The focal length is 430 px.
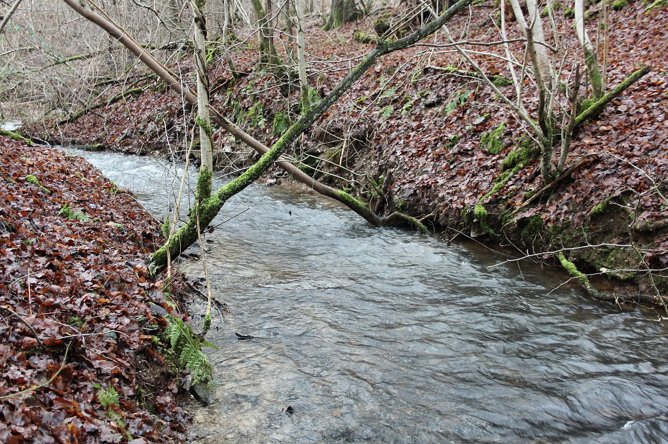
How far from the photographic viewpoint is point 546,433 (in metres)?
3.76

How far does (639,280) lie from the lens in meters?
6.00

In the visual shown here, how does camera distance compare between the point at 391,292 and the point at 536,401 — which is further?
the point at 391,292

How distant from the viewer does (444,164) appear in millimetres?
9578

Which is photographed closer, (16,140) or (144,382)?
(144,382)

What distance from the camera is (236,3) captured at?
23.3ft

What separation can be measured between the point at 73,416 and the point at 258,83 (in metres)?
15.0

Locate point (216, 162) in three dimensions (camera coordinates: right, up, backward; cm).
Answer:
(-417, 211, -1527)

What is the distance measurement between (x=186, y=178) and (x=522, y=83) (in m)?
6.14

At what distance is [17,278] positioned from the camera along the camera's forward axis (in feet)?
12.2

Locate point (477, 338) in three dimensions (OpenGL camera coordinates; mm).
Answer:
(1773, -1435, -5312)

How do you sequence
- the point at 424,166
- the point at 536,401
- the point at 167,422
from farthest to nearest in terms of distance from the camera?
the point at 424,166
the point at 536,401
the point at 167,422

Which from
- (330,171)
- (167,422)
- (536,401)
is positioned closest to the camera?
(167,422)

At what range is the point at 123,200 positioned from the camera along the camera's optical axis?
831 centimetres

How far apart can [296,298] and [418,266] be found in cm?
245

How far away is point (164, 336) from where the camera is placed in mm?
4301

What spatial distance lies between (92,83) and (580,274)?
9.31 meters

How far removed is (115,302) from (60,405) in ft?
4.90

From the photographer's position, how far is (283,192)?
12.9m

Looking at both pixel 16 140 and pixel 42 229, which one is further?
pixel 16 140

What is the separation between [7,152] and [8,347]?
7.04 metres

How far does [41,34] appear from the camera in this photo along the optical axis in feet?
33.8

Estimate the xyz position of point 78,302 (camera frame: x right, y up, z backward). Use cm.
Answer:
(-225, -70, -378)
